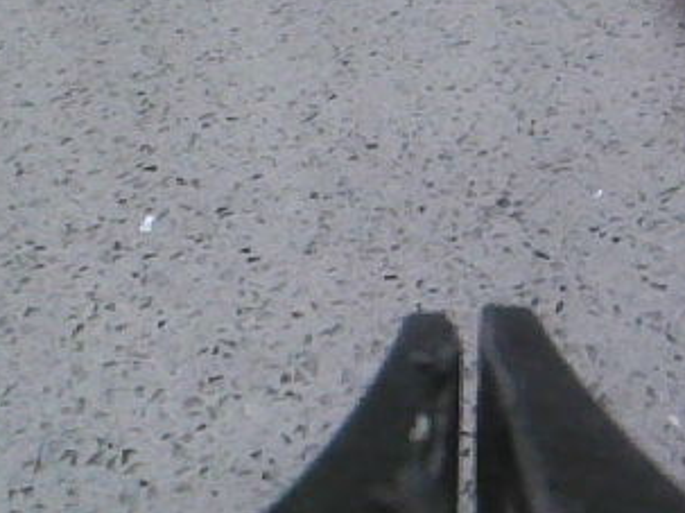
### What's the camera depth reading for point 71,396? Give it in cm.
18.9 cm

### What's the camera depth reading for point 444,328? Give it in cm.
11.0 cm

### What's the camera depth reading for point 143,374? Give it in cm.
19.0 cm

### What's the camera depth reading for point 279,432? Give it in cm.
17.7 cm

